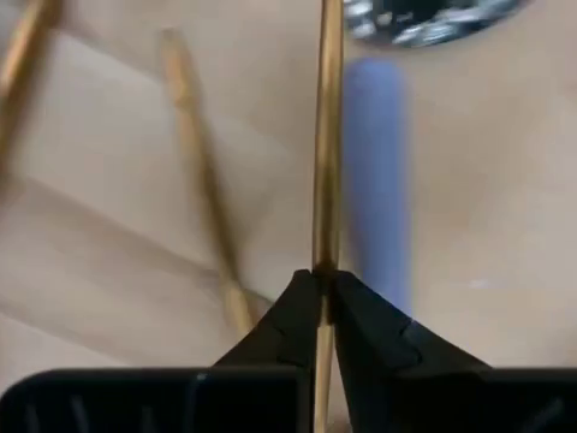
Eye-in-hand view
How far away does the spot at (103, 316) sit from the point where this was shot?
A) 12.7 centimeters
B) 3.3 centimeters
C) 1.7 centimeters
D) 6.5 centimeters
A
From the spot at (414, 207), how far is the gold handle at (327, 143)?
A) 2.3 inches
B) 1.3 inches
B
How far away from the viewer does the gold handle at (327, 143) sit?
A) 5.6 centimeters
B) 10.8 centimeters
B
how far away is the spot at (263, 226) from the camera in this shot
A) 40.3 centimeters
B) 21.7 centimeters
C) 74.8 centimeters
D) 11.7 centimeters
D
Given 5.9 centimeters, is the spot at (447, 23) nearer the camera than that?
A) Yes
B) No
B
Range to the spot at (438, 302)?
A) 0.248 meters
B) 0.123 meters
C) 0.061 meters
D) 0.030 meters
B
